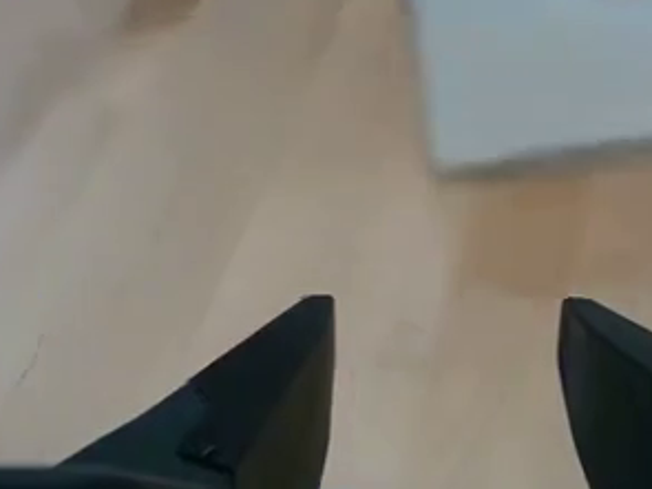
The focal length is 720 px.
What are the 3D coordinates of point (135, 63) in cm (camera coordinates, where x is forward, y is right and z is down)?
(41.0, -10.8, -10.4)

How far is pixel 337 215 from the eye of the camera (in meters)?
0.323

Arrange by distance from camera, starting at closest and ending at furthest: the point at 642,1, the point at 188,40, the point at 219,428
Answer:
1. the point at 219,428
2. the point at 642,1
3. the point at 188,40

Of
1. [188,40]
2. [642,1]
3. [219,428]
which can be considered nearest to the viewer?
[219,428]

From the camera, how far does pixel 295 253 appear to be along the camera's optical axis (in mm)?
315

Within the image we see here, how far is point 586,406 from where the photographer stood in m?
0.092

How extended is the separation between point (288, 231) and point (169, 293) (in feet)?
0.191

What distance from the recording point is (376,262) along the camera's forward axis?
1.004 ft

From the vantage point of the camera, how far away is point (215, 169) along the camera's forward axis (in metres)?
0.352

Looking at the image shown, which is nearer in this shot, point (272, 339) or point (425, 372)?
point (272, 339)

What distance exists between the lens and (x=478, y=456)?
253 millimetres

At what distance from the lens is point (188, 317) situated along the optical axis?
306 millimetres

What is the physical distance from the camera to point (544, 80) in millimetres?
287

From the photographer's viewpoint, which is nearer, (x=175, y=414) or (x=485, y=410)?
(x=175, y=414)

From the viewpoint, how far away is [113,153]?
370 mm

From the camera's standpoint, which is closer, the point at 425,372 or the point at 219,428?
the point at 219,428

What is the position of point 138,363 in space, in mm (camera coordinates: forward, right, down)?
(298, -76, 48)

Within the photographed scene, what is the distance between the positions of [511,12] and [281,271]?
0.141 metres

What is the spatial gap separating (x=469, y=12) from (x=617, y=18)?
5.7 centimetres

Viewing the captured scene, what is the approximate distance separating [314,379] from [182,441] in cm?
2.7

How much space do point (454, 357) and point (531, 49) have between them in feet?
0.407

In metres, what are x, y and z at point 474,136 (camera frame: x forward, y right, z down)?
(0.310, 0.065, -0.048)

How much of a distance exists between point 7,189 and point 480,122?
238mm
